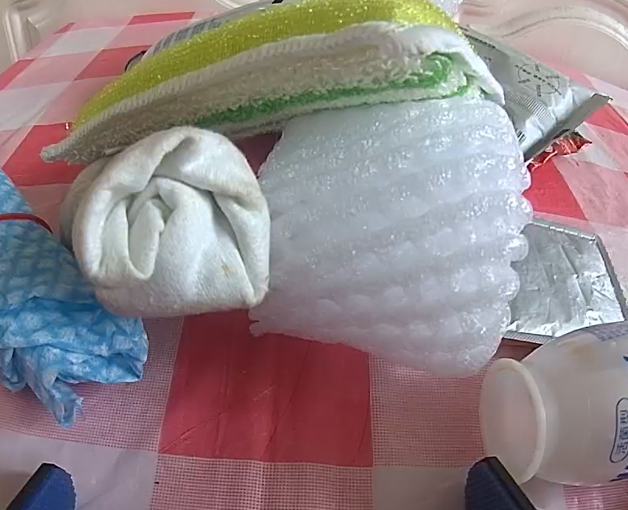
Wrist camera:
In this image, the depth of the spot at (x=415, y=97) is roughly 9.8 centimetres.
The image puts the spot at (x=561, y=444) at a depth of 8.8 centimetres.
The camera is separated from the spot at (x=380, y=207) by 9.8 centimetres.
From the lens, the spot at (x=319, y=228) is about 9.9 centimetres away.
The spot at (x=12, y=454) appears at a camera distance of 10.3 centimetres.
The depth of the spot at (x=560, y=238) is 18.3 centimetres.
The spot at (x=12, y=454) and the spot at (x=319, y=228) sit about 10.1 centimetres from each other.
